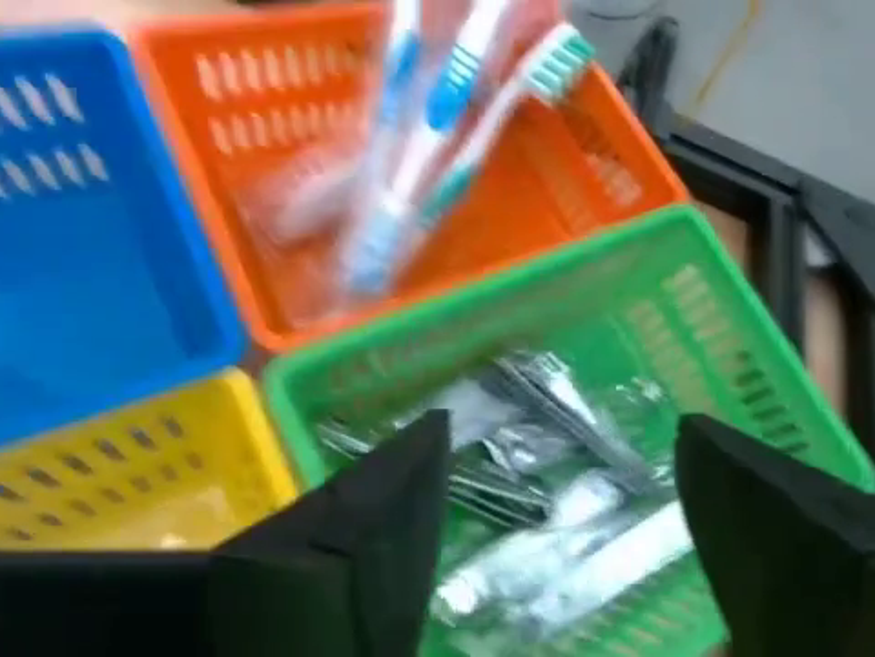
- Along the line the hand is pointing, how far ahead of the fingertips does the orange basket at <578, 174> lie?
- 15 centimetres
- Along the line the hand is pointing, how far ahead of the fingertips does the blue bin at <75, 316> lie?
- 7 centimetres
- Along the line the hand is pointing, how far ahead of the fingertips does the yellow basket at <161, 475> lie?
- 4 centimetres
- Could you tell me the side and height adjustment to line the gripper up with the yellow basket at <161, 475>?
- left by 10 centimetres, then down by 4 centimetres
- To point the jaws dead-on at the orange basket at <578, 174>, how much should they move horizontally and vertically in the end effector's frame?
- right by 2 centimetres, then up by 3 centimetres
